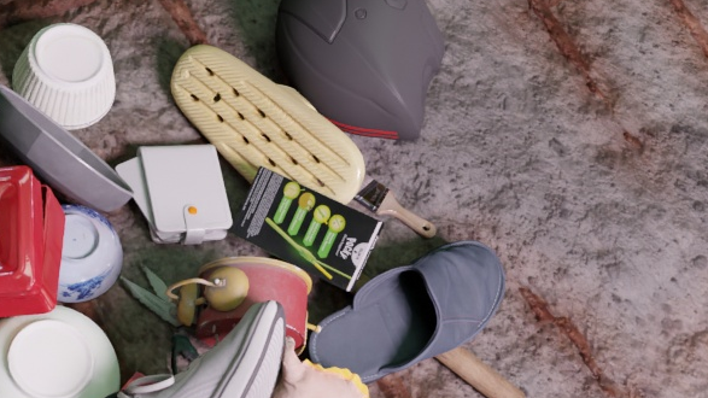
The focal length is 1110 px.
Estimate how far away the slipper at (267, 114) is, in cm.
125.1
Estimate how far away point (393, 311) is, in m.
1.14
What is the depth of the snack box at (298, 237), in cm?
118.5
